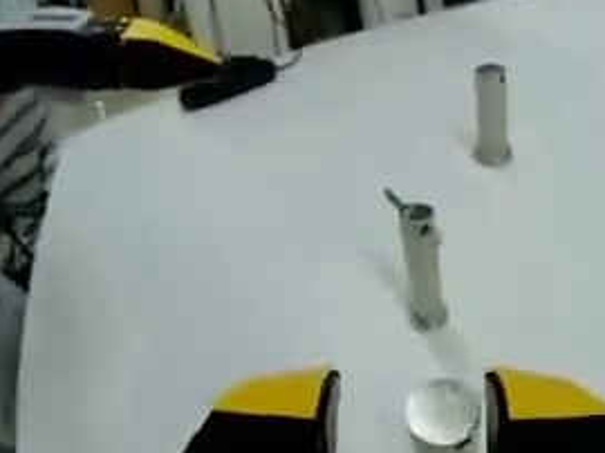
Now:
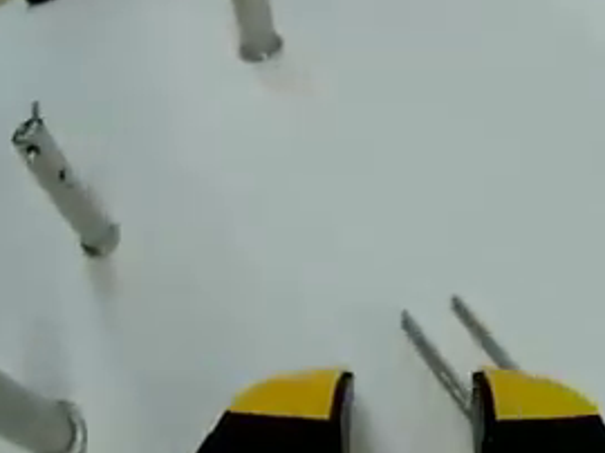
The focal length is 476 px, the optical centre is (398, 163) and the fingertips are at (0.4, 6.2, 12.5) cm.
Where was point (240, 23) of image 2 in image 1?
[480, 132]
